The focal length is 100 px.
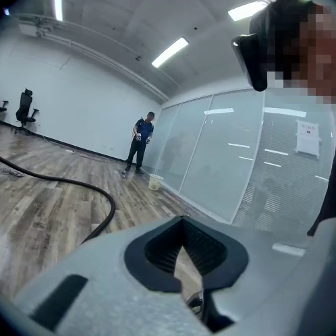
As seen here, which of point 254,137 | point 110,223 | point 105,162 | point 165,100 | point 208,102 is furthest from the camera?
point 165,100

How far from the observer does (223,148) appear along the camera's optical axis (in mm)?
1483

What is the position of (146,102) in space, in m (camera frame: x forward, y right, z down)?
(3.235, -0.810, -2.302)

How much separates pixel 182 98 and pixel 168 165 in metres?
2.08

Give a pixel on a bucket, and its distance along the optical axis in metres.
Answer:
(156,183), 1.804 metres

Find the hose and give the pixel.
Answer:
(63, 179)

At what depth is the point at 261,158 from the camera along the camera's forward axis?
101.8cm

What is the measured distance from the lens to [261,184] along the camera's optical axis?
38.03 inches

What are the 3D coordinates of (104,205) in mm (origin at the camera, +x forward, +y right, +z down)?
(852, -596, 348)

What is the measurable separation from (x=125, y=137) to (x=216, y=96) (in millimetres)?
2841

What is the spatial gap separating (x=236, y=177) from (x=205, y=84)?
8.048ft

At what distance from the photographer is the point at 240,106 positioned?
1.35 metres

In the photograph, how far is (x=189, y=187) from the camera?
1.83 m

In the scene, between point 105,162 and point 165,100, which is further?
point 165,100

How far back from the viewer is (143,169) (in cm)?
337.9

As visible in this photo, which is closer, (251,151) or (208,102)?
(251,151)

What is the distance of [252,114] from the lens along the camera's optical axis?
1184 mm

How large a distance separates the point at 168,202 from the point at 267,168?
1439mm

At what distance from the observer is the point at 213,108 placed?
1.79m
